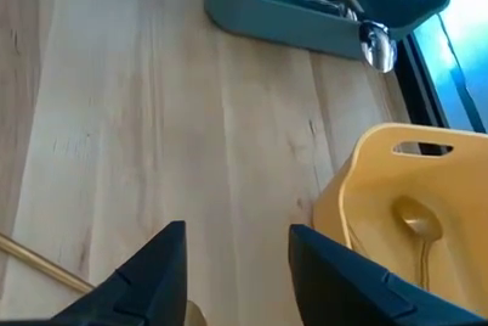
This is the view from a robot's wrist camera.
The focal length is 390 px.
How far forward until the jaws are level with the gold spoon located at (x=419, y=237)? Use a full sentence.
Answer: Along the tool axis, the gold spoon located at (x=419, y=237) sits beyond the tool tip by 16.6 cm.
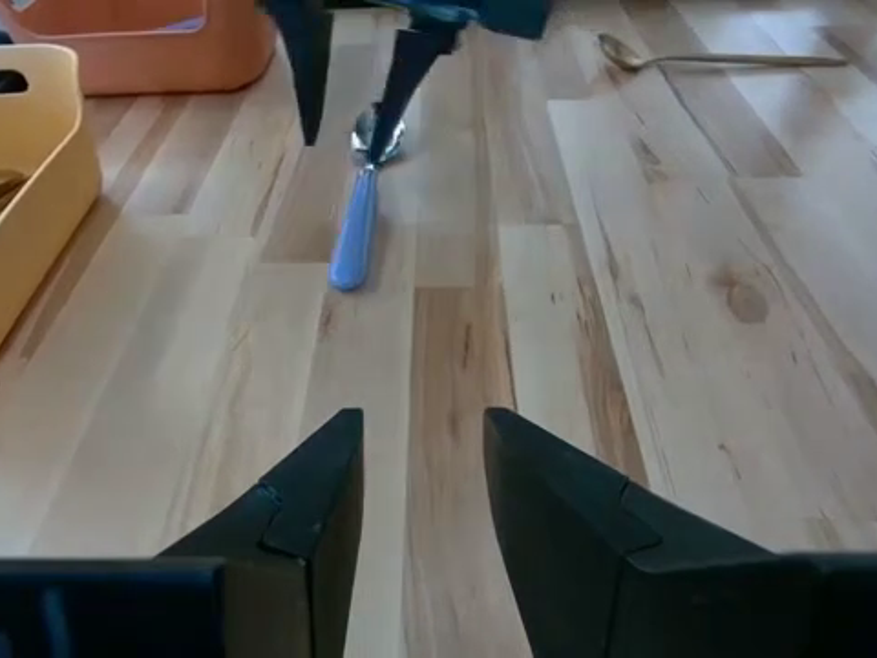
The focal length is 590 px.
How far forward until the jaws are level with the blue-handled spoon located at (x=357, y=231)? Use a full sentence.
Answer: Along the tool axis, the blue-handled spoon located at (x=357, y=231) sits beyond the tool tip by 21.9 cm.
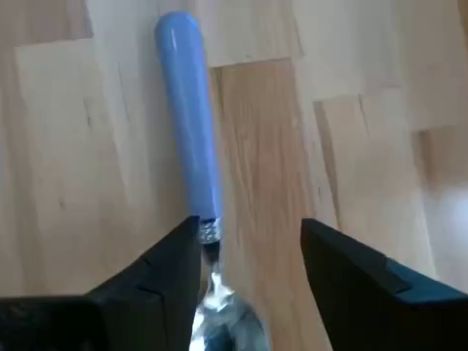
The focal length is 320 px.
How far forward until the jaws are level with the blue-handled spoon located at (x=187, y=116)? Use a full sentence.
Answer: Along the tool axis, the blue-handled spoon located at (x=187, y=116) sits beyond the tool tip by 2.6 cm.
